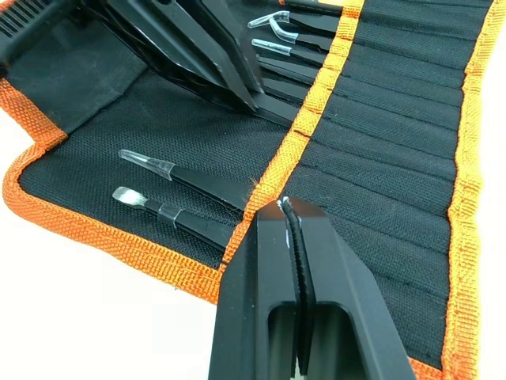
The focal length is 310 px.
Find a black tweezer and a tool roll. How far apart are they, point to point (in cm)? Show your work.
Black tweezer: at (229, 193), depth ~ 11.2 cm
Tool roll: at (378, 148), depth ~ 12.5 cm
Gap in the image plane ~ 6.2 cm
Depth gap = 12.5 - 11.2 = 1.3 cm
Straight-line distance = sqrt(gap in the image plane**2 + depth gap**2) = sqrt(6.2**2 + 1.3**2) = 6.3 cm
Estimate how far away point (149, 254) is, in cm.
10.4
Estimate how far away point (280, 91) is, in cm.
14.7
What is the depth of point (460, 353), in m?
0.08
